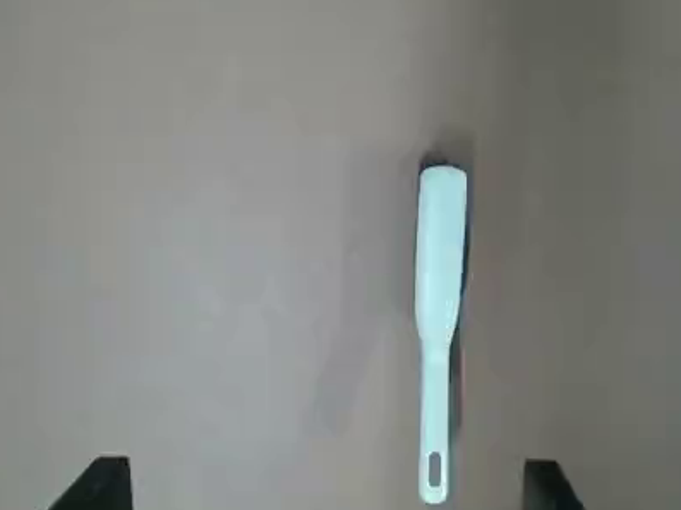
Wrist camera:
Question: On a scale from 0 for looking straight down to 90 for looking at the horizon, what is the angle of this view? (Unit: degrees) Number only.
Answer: 8

